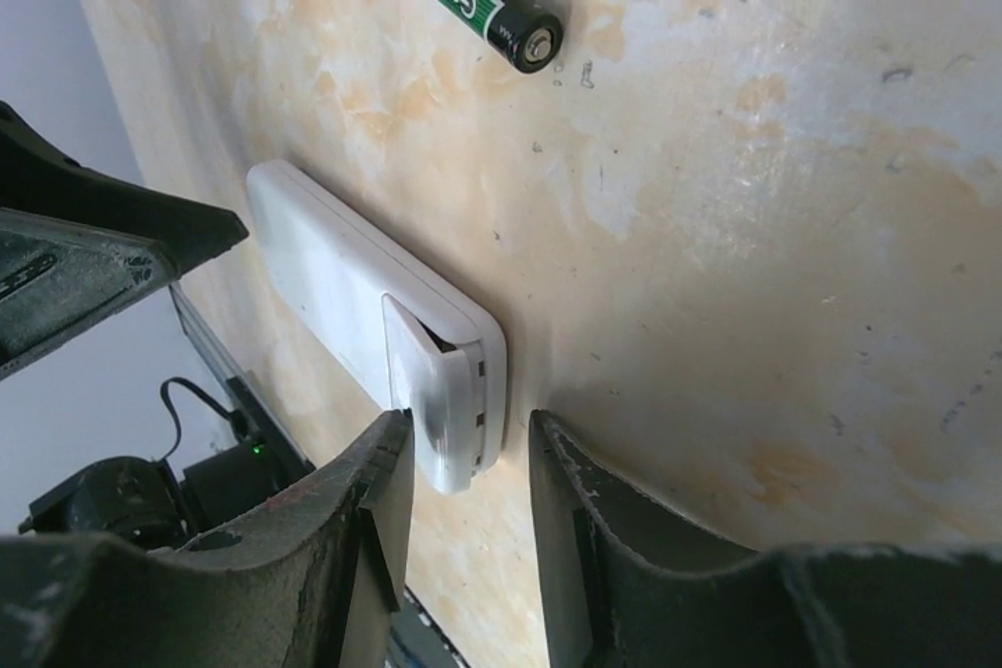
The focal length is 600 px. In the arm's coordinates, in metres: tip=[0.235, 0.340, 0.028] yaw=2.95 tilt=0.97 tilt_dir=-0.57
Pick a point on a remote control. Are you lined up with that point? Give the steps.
Remote control: pixel (354, 299)
Spot straight below the gripper: (468, 421)
Offset right in the image ≈ -0.051 m
Offset up in the image ≈ 0.014 m
Image right, in the arm's axes = (cos(yaw), sin(yaw)) = (cos(2.95), sin(2.95)) = (-0.982, 0.190)
Image up, in the arm's axes = (-sin(yaw), cos(yaw)) = (-0.190, -0.982)
Move = offset right × image right + offset up × image up = -0.051 × (-0.982, 0.190) + 0.014 × (-0.190, -0.982) = (0.047, -0.023) m
Goal = tip + move = (0.235, 0.340) + (0.047, -0.023) = (0.282, 0.317) m
Distance to move = √(0.047² + (-0.023)²) = 0.052 m
Lined up (within 0.02 m)? 0.052 ≥ 0.02, so no
